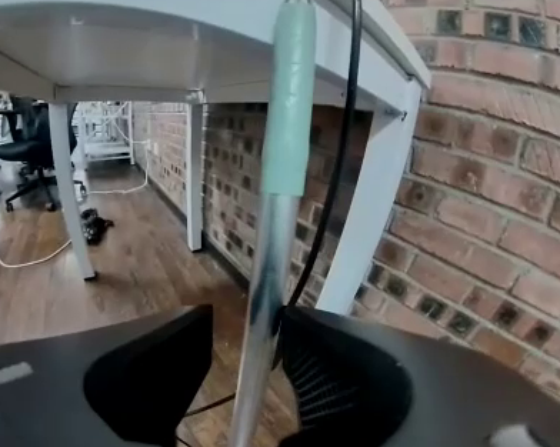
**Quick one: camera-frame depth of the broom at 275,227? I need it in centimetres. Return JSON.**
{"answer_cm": 9.3}

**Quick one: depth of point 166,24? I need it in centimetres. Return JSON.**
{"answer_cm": 6.3}

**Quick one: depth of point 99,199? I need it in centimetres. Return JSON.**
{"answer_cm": 129.5}

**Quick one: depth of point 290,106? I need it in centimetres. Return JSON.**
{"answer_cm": 8.4}

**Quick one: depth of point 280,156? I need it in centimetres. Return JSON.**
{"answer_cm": 8.8}

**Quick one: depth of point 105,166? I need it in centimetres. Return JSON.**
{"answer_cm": 200.0}

